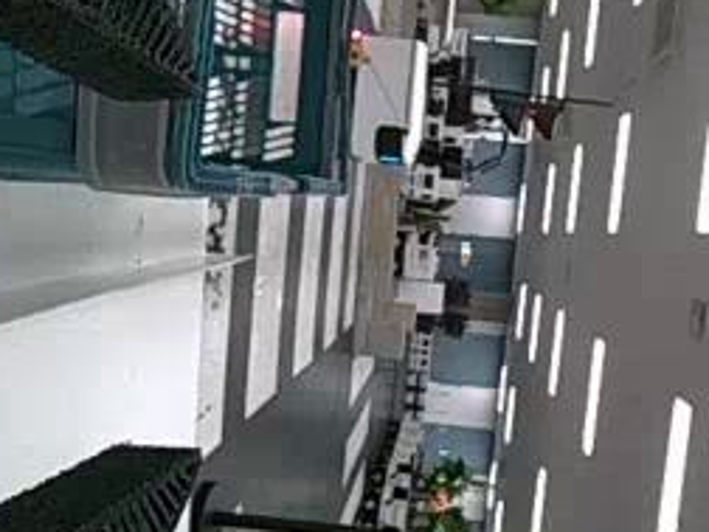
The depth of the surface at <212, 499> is 113.4 in.
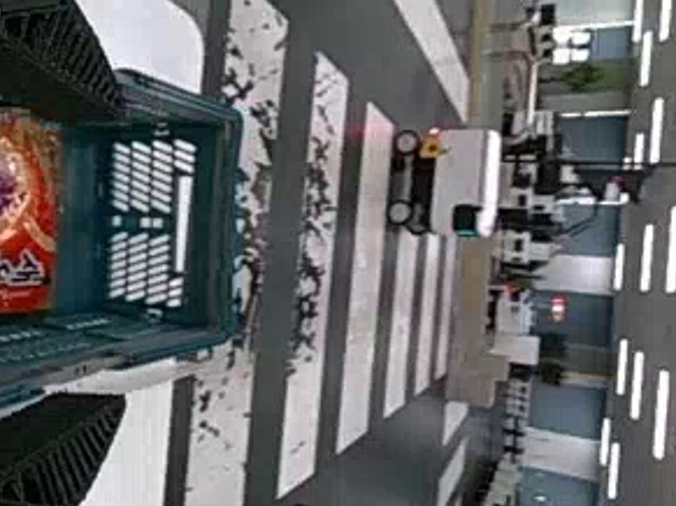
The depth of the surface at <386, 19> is 135.8 in.
